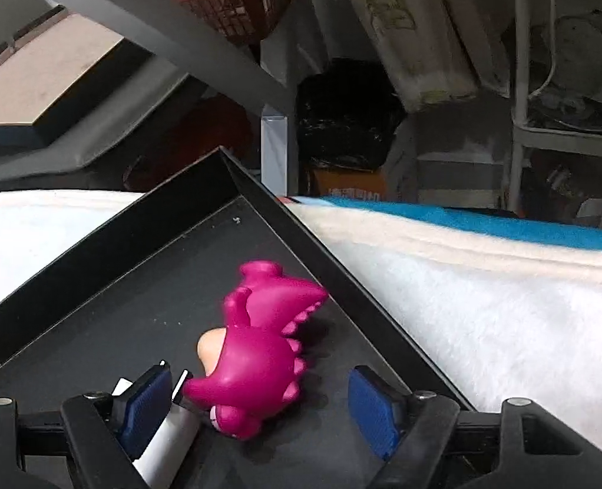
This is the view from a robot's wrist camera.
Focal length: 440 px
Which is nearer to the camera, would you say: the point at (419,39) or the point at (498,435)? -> The point at (498,435)
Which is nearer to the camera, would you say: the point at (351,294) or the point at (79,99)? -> The point at (351,294)
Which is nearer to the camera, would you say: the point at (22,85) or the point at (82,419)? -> The point at (82,419)
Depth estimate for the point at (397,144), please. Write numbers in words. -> Fifty-six centimetres
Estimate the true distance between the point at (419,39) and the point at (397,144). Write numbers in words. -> Seventeen centimetres
